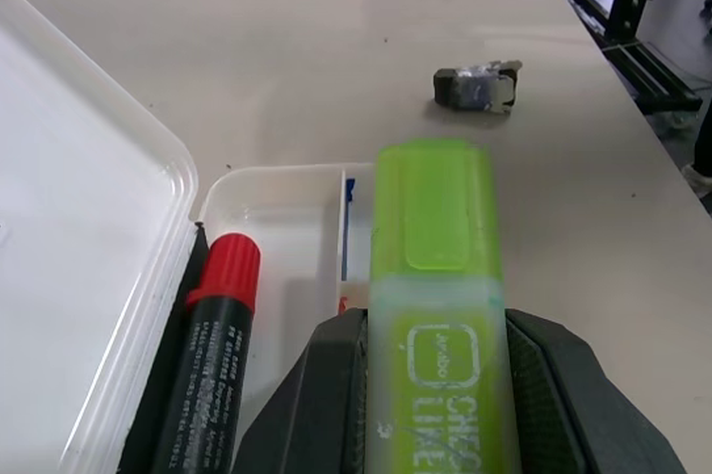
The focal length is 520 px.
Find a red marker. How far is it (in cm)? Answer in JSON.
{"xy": [209, 373], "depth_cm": 13.3}
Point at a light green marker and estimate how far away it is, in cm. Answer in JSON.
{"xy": [431, 359], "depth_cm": 8.4}
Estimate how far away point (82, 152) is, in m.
0.154
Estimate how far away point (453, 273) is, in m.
0.092
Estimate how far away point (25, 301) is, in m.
0.120
